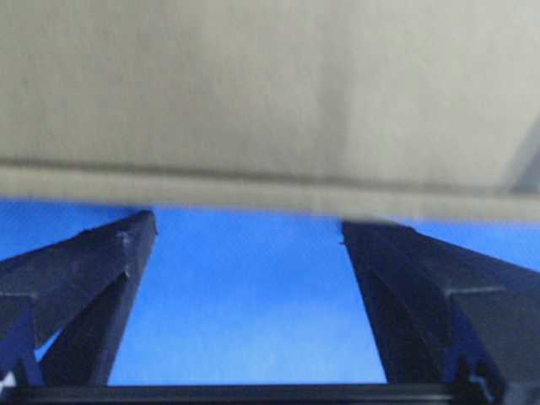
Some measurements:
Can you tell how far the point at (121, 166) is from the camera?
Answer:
Roughly 9.0 centimeters
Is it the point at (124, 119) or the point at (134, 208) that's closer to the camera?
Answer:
The point at (124, 119)
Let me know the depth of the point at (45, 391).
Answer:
Roughly 9.9 centimeters
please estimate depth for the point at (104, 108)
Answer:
Roughly 8.6 centimeters
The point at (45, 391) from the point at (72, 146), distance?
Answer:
Roughly 4.6 centimeters
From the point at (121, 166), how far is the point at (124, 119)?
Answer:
Roughly 0.8 centimeters
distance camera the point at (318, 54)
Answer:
Roughly 8.2 centimeters
